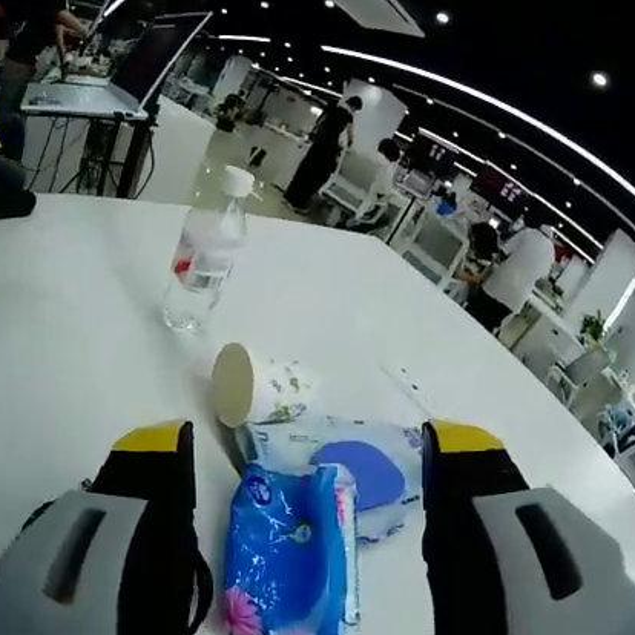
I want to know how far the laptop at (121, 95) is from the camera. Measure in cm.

55.0 centimeters

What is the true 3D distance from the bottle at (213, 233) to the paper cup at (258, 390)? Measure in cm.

14.0 centimeters

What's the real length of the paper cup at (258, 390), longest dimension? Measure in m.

0.087 meters

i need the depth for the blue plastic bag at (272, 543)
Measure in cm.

15.5 centimeters

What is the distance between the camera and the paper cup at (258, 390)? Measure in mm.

234 millimeters

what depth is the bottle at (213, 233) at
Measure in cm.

27.8 centimeters

